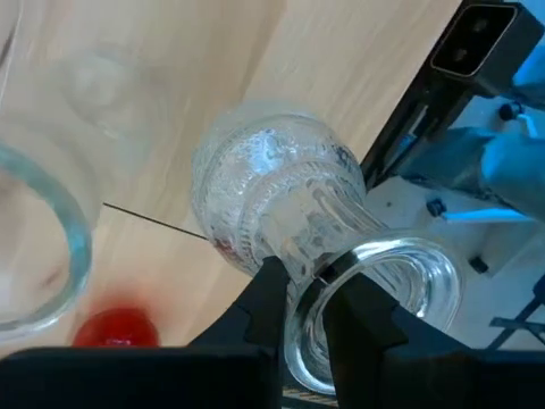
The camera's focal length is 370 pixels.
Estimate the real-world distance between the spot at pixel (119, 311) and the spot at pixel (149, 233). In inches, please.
about 3 inches
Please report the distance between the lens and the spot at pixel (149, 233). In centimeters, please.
about 28 centimeters
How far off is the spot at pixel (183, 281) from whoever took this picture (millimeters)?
about 307 millimeters
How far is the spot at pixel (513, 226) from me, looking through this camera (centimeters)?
about 137 centimeters
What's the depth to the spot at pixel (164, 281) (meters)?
about 0.30 meters
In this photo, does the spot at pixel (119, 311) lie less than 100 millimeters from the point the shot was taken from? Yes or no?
no
